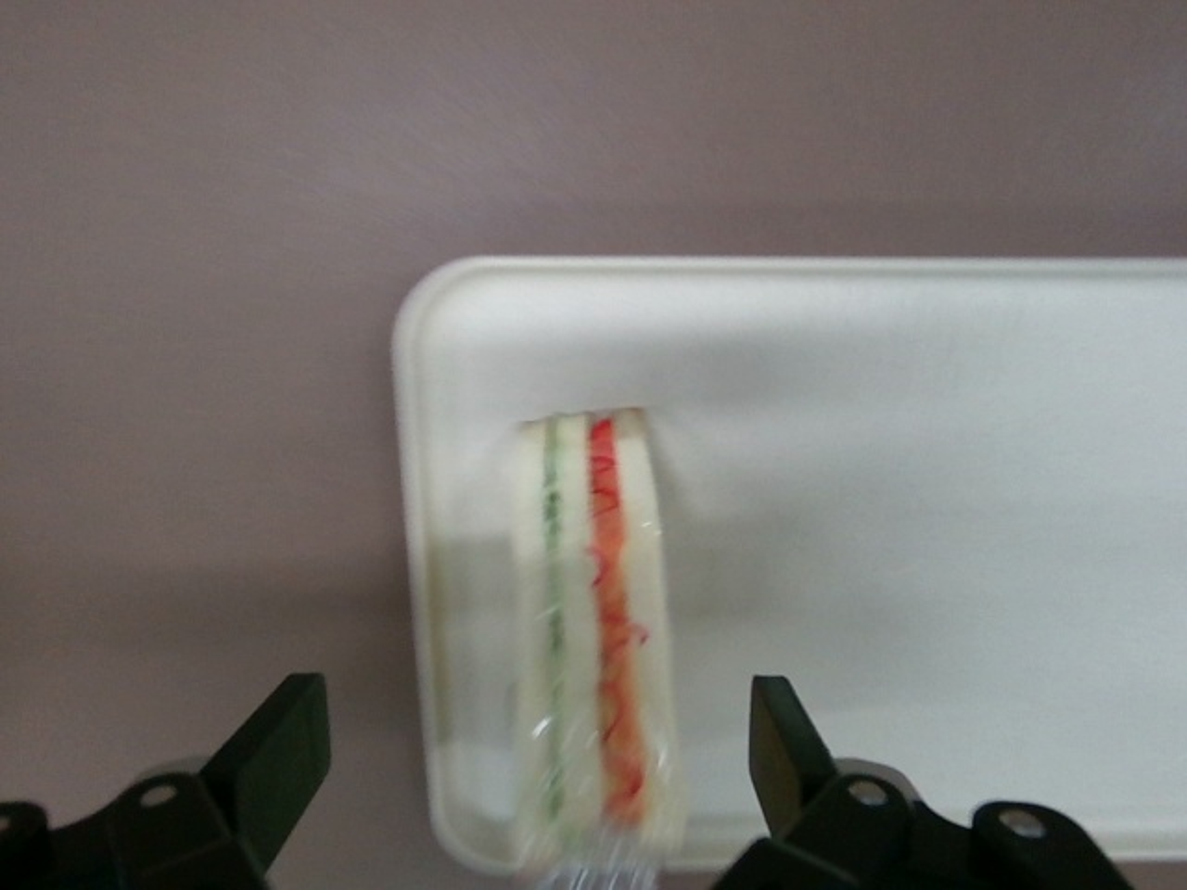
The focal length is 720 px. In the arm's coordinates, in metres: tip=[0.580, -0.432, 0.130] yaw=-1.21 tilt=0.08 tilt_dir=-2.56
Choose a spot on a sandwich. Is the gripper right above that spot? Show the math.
Sandwich: at (598, 633)
Going straight down, the gripper lands at: (556, 548)
Error right in the image ≈ 0.013 m
Error up in the image ≈ -0.021 m
Image right, in the arm's axes = (cos(yaw), sin(yaw)) = (cos(-1.21), sin(-1.21)) = (0.353, -0.936)
Image up, in the arm's axes = (-sin(yaw), cos(yaw)) = (0.936, 0.353)
Move = error right * image right + error up * image up = 0.013 * (0.353, -0.936) + (-0.021) * (0.936, 0.353) = (-0.015, -0.020) m
Target = tip + move = (0.580, -0.432) + (-0.015, -0.020) = (0.565, -0.452) m
Length of the move = sqrt((-0.015)^2 + (-0.020)^2) = 0.025 m
Lined up (within 0.02 m)? 0.025 >= 0.02, so no
